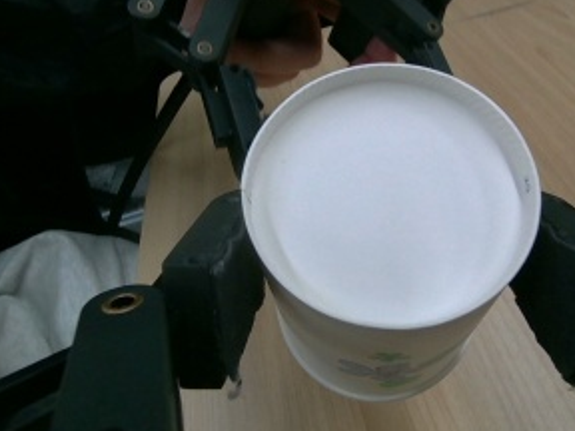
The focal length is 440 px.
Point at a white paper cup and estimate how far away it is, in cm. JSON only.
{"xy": [390, 220], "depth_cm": 8.4}
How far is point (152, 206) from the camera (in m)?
0.320
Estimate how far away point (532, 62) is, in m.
0.365
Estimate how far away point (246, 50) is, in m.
0.194
